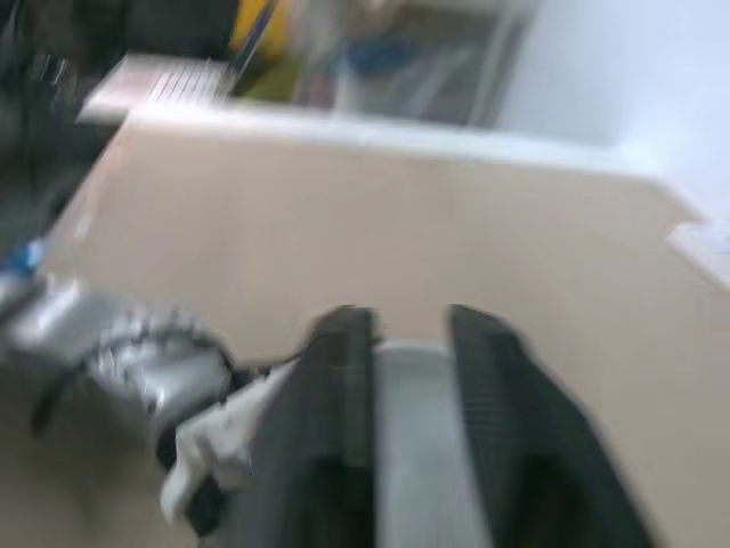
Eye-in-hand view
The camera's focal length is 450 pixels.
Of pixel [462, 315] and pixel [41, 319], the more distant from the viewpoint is pixel [41, 319].
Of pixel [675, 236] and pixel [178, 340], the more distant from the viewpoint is pixel [675, 236].
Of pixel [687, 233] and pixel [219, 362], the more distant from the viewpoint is pixel [687, 233].
